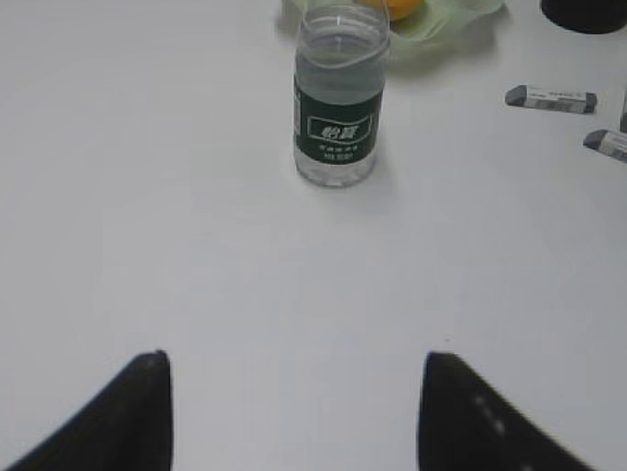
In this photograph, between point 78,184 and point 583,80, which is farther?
point 583,80

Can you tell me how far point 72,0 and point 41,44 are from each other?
0.074 m

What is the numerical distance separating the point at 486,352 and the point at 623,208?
0.160 m

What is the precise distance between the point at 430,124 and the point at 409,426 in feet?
0.822

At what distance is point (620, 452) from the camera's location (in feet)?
1.183

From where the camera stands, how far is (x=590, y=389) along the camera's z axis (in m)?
0.383

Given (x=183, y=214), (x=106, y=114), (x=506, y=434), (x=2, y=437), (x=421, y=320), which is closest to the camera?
(x=506, y=434)

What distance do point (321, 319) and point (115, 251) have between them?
0.471 ft

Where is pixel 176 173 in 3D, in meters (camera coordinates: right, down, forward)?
(-0.100, -0.045, 0.487)

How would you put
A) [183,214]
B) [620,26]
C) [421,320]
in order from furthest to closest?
1. [620,26]
2. [183,214]
3. [421,320]

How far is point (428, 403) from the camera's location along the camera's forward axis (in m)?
0.113

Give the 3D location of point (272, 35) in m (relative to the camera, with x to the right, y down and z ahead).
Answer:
(-0.037, -0.181, 0.604)

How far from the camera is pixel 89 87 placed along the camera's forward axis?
21.71 inches

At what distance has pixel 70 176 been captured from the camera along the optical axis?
0.483m

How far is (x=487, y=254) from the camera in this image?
1.456 feet

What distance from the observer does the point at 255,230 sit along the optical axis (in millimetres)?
454

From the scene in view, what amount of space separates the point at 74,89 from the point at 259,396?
32.1 cm

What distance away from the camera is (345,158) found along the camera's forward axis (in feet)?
1.494

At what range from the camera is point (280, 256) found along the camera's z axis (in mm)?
440

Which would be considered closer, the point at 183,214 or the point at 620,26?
the point at 183,214

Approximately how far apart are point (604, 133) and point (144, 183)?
1.105 feet

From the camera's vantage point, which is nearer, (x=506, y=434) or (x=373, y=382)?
(x=506, y=434)

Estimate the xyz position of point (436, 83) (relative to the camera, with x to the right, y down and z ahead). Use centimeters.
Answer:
(10.1, -12.6, 56.0)
